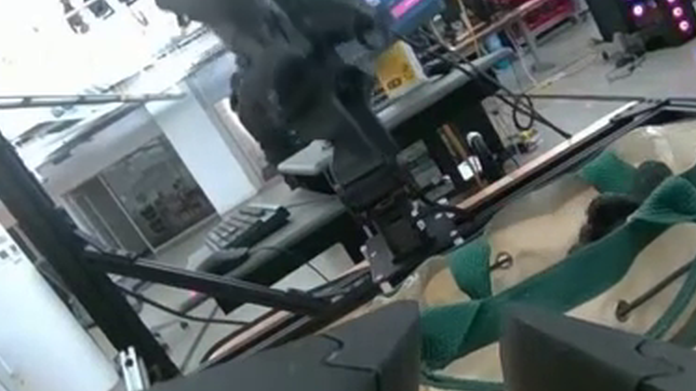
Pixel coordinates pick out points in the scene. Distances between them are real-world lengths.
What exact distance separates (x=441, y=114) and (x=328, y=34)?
65.3 centimetres

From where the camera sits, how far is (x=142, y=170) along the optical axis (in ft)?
16.14

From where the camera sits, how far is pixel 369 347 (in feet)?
0.24

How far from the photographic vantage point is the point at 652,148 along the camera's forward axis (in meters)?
0.30

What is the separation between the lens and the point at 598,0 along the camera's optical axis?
4.65 m

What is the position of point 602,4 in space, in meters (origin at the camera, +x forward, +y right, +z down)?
(4.639, 2.004, -1.503)

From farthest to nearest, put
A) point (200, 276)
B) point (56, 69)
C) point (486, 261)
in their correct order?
point (56, 69) → point (200, 276) → point (486, 261)

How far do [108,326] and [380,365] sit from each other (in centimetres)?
77.1

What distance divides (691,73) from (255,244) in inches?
135.31

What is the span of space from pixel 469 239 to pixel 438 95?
47.4 cm

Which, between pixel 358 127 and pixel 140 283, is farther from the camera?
pixel 140 283

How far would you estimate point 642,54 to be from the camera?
458.3 centimetres

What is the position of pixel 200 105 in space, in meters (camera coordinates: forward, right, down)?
(4.963, -1.157, -0.710)

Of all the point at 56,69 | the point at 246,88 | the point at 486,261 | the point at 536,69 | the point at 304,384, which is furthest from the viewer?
the point at 536,69

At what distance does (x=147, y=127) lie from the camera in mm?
4895

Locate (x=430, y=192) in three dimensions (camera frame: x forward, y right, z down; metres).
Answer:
(0.841, 0.118, -0.003)

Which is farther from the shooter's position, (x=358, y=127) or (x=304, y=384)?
(x=358, y=127)

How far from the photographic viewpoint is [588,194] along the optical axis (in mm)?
323

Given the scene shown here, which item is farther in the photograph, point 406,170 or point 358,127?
point 406,170

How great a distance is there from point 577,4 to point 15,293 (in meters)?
4.73

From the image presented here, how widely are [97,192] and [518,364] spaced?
5184 millimetres

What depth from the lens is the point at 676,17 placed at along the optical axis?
13.838 ft

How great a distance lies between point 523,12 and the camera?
490.5 cm
